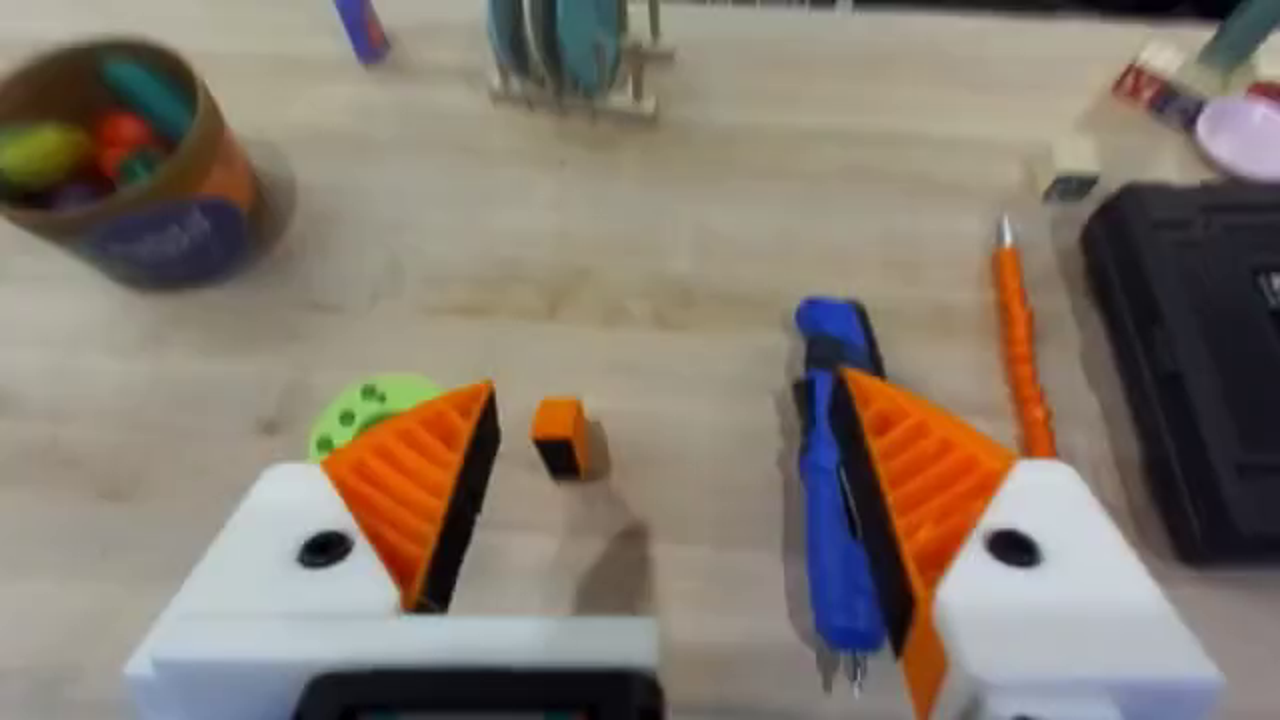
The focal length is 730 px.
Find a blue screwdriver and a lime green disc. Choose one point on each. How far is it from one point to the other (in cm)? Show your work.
Blue screwdriver: pixel (833, 323), depth ≈ 43.4 cm
Lime green disc: pixel (389, 393), depth ≈ 43.1 cm
Gap across the image ≈ 26.6 cm
Depth gap = 43.4 − 43.1 = 0.3 cm
Total distance = √(gap across the image² + depth gap²) = √(26.6² + 0.3²) = 26.6 cm
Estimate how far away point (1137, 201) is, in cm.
44.5
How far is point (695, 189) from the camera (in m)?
0.522
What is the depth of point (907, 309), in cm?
47.8
